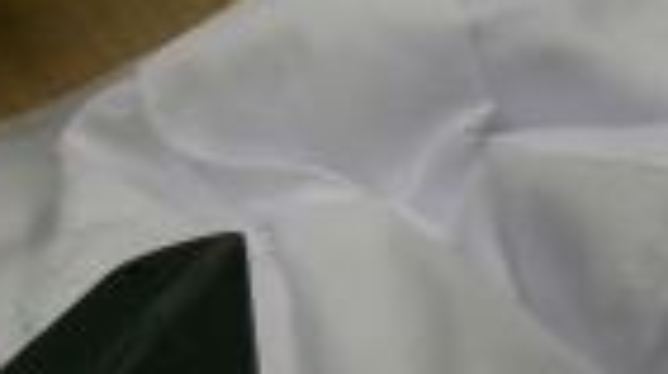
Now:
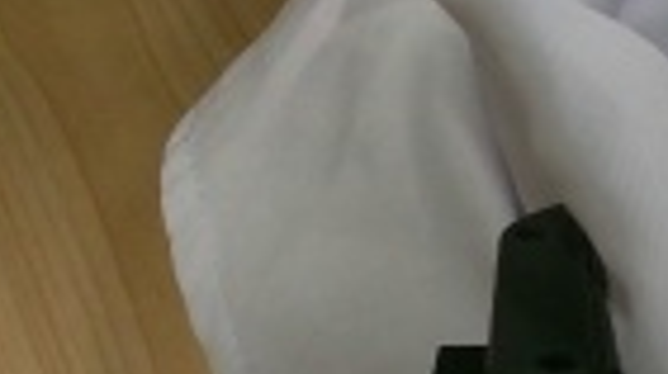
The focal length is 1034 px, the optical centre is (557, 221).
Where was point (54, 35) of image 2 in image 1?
out of view
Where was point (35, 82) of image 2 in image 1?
out of view
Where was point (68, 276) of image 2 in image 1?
out of view
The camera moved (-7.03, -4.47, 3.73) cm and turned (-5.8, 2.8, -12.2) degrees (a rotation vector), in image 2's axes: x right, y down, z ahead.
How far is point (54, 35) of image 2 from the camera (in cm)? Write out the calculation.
Match in image 1: out of view, so can't triangulate
Depth ≈ 18.4 cm
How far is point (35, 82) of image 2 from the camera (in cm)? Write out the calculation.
Match in image 1: out of view, so can't triangulate
Depth ≈ 17.7 cm
